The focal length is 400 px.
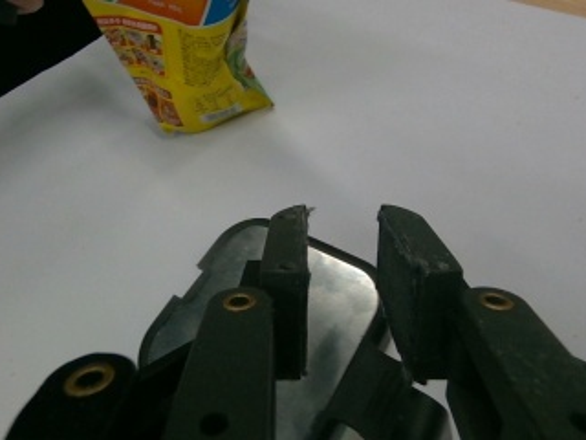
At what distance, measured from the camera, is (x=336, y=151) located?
11.35 inches

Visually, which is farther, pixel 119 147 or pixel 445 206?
pixel 119 147

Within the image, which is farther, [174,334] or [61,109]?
[61,109]

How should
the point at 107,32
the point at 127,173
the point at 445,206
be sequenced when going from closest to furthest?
the point at 445,206
the point at 107,32
the point at 127,173

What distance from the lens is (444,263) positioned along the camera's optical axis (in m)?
0.07

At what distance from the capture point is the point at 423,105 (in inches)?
11.47

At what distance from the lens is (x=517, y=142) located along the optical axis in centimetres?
25.1

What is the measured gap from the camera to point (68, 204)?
0.33 metres

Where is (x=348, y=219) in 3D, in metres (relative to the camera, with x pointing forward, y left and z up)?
(0.253, -0.036, 0.001)

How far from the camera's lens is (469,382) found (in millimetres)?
66

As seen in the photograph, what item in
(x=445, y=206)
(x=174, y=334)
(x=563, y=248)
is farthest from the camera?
(x=445, y=206)

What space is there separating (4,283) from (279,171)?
0.22 m

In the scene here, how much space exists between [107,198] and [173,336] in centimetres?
22.4

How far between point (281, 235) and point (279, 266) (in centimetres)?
1.4

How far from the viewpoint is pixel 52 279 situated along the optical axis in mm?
289

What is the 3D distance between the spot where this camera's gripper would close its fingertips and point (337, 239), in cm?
13.5

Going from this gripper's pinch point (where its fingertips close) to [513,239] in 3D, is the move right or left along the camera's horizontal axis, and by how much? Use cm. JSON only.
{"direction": "right", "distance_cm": 10.9}

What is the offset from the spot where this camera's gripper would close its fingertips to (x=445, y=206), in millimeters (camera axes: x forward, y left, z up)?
(127, -79, 15)

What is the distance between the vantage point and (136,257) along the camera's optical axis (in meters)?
0.28

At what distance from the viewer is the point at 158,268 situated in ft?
0.88

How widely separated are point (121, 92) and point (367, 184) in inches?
11.05

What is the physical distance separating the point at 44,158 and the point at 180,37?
19.9cm

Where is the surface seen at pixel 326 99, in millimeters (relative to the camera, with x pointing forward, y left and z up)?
(323, -28, 98)

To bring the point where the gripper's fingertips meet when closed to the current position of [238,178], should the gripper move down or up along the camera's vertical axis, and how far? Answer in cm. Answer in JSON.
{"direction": "up", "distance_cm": 3.7}

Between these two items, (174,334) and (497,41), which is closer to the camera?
(174,334)

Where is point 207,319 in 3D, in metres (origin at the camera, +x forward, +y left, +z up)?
(0.067, 0.014, -0.017)
